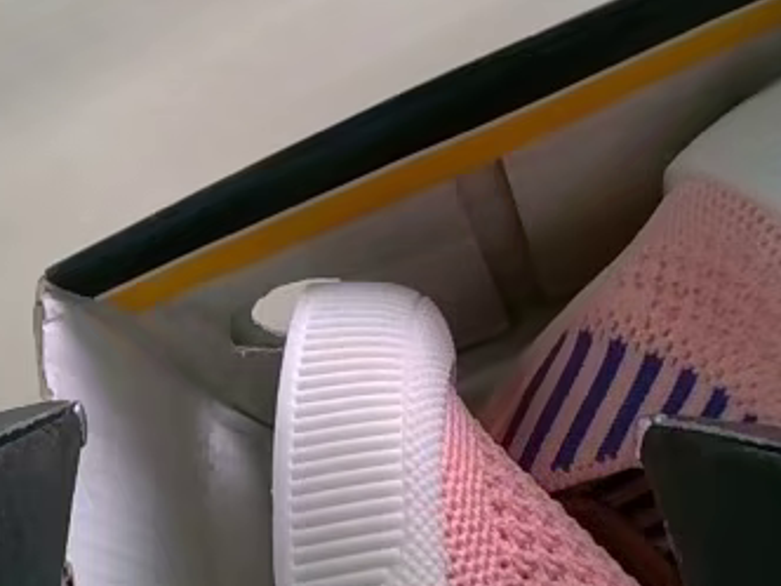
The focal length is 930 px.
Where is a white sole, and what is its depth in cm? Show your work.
Position in the image: (365, 373)
Opposite edges: (273, 547), (440, 536)
Apparent size = sqrt((440 - 273)**2 + (547 - 536)**2) = 167 px
Actual size ~ 1.9 cm
Distance from the camera = focal length * actual size / apparent size = 930 * 1.9 / 167 = 10.6 cm
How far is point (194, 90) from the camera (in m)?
0.240
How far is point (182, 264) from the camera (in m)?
0.137
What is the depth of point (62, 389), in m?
0.126
